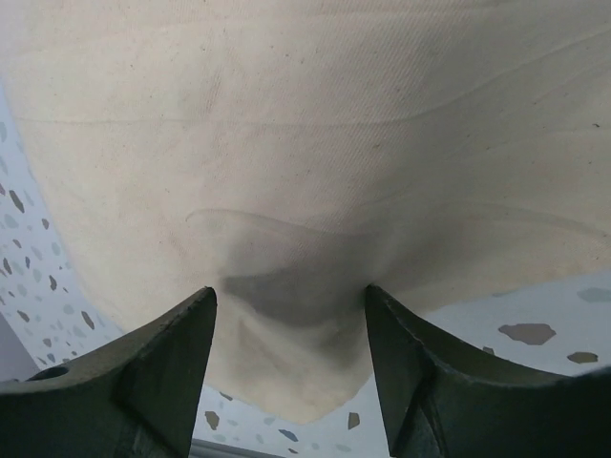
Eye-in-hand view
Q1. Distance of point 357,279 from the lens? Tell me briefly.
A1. Around 15.2 cm.

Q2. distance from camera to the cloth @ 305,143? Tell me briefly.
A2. Estimated at 13.6 cm.

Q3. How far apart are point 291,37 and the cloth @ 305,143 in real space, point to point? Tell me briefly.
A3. Around 3.5 cm, point to point.

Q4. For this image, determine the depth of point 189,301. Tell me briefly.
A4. That's 12.6 cm.

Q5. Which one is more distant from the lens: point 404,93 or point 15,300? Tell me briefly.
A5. Point 15,300 is farther.

